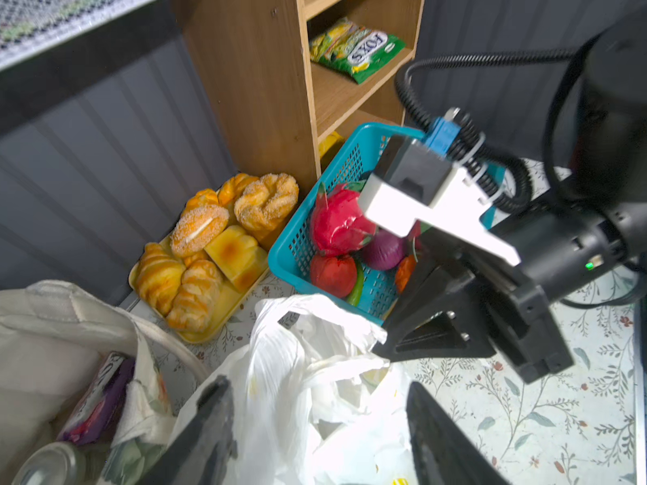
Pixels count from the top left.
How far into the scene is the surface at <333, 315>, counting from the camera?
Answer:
about 0.186 metres
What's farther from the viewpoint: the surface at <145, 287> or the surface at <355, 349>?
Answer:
the surface at <145, 287>
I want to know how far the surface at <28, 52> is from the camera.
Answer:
about 0.208 metres
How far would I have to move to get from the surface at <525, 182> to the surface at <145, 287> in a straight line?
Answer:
about 0.508 metres
